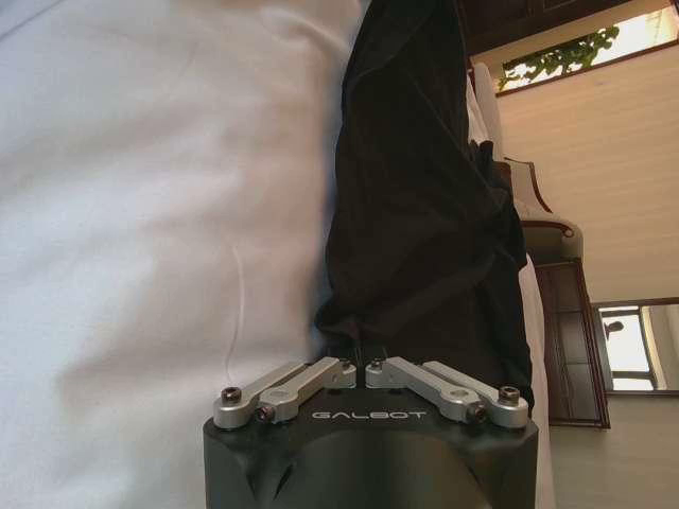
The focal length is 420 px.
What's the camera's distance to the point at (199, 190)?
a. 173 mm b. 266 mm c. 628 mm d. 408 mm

a.

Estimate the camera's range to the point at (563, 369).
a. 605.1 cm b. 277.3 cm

b.

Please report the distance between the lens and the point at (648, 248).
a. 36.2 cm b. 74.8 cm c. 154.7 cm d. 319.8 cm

d.

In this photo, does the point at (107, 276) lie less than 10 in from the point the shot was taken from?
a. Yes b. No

a.

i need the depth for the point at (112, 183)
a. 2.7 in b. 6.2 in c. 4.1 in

b.

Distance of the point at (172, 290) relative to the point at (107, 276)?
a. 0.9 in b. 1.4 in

a.

